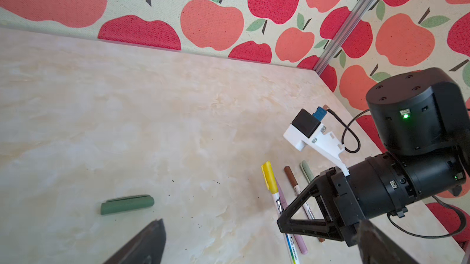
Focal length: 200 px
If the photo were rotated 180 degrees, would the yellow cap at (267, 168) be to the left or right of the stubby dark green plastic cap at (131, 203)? left
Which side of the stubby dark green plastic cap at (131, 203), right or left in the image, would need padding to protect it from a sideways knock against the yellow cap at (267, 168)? right
